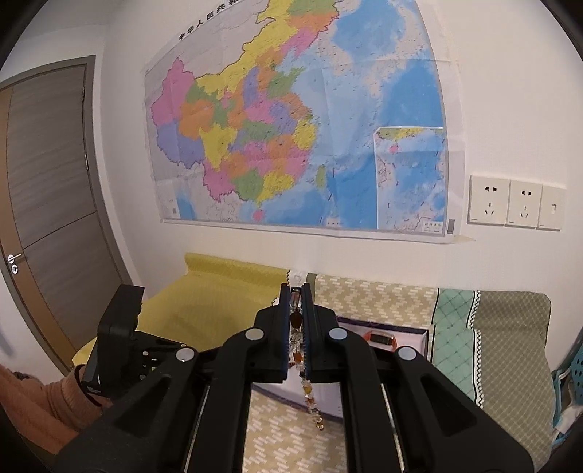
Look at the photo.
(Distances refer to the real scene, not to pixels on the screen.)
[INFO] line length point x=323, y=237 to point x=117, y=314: 16.1 in
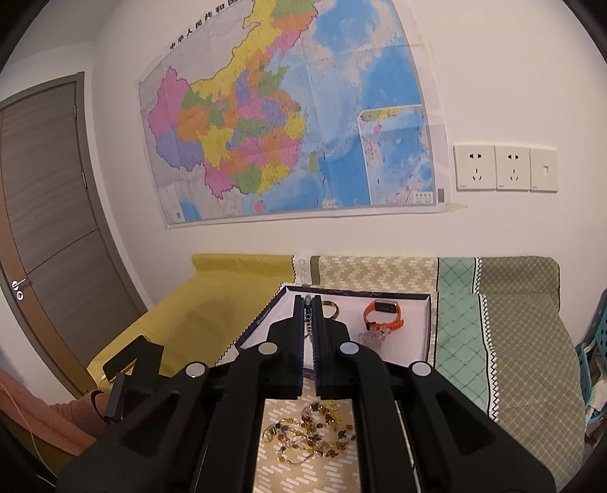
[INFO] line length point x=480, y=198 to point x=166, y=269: 48.9 in
